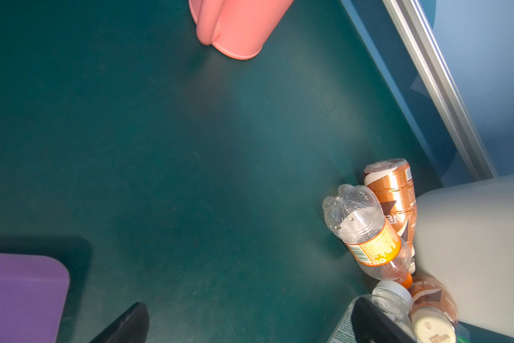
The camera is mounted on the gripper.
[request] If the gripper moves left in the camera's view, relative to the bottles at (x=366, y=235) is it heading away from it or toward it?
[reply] Away from it
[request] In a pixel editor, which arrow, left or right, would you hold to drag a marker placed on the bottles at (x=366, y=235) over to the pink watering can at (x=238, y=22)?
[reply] Left
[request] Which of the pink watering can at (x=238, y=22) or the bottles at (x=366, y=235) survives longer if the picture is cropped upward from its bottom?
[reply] The pink watering can
